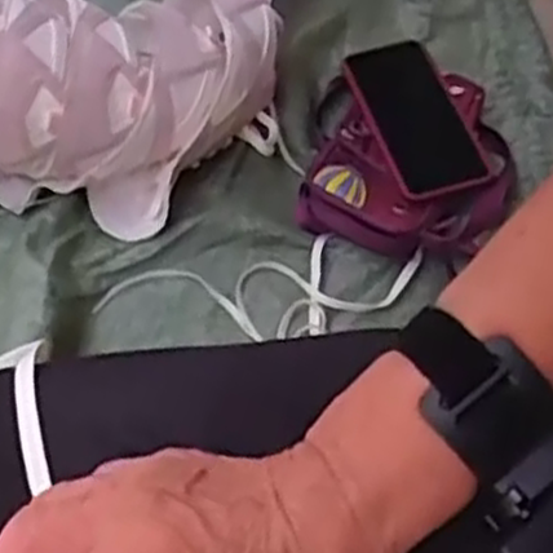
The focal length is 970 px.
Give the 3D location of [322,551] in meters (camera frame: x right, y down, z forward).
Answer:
(0.014, 0.084, 0.305)

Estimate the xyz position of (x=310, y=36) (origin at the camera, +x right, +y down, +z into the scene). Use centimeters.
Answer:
(3.4, -23.7, 95.1)

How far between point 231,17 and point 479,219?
26.9 centimetres

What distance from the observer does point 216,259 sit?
32.64 inches

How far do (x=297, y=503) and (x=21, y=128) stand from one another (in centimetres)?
49.3

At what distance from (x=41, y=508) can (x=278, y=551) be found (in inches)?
3.26

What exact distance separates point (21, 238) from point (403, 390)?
0.531 m

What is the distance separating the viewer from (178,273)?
2.699ft

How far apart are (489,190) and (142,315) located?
12.17 inches

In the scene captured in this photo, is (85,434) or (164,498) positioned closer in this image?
(164,498)

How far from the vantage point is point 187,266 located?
0.830 meters

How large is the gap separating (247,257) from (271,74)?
158mm

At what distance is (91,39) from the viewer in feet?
2.406

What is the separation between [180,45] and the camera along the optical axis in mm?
780

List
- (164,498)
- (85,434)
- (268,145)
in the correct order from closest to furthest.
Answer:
(164,498) → (85,434) → (268,145)

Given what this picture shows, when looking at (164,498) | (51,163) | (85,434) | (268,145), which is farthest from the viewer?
(268,145)

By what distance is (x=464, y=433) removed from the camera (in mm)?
303

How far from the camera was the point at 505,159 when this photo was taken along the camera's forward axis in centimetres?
89.7

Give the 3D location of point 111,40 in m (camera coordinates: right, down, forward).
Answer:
(-0.131, -0.188, 0.756)

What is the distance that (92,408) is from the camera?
1.373 ft

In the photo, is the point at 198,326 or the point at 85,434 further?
the point at 198,326

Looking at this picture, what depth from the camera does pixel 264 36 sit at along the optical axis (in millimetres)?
800

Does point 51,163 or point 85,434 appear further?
point 51,163
